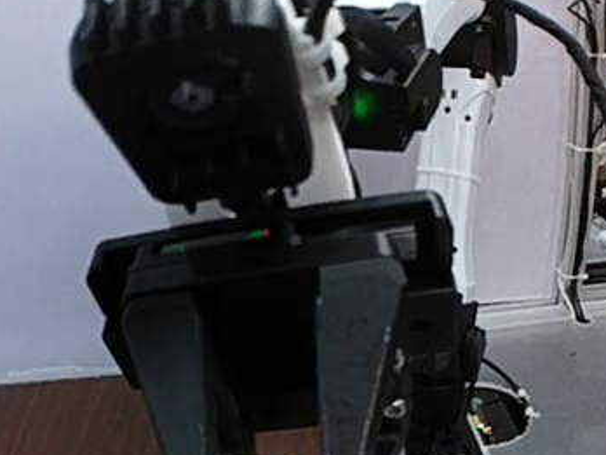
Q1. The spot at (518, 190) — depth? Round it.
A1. 0.70 m

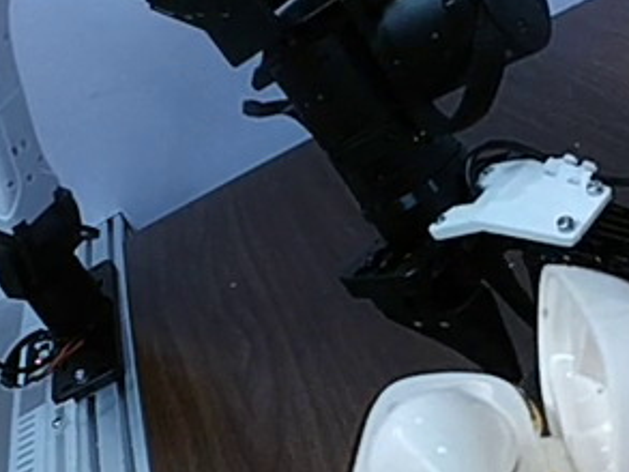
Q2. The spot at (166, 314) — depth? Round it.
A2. 0.63 m

